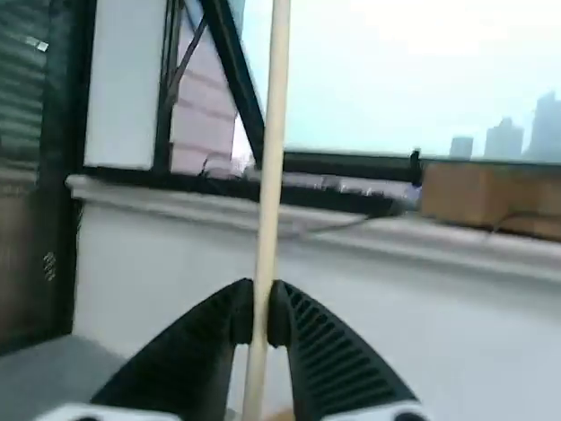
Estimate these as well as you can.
Q1. Can you tell how far the point at (550, 407) is from the camera? Reply in plain English.
A1. 0.33 m from the camera.

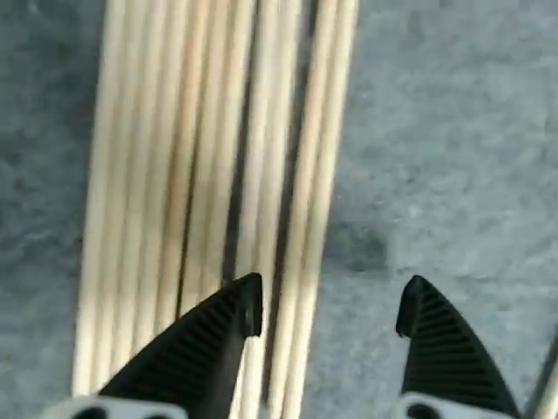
Q2. Can you tell how far the point at (266, 153) is from the camera? Reply in plain English.
A2. 0.12 m from the camera.

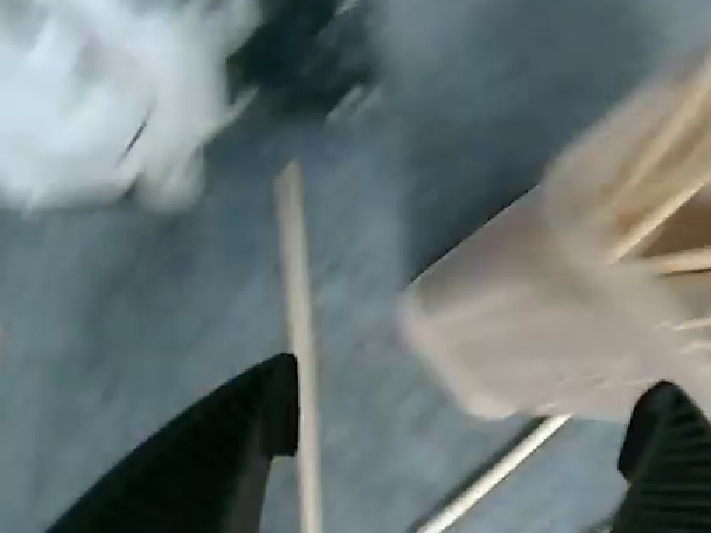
Q3. Can you tell how far the point at (256, 118) is from the camera? Reply in plain English.
A3. 0.28 m from the camera.

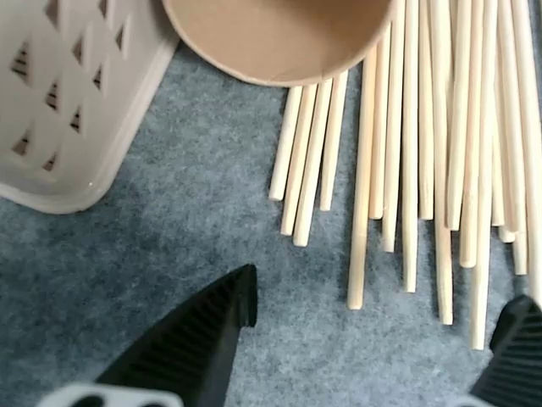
Q4. Can you tell how far the point at (263, 52) is from the camera? Reply in plain English.
A4. 0.16 m from the camera.

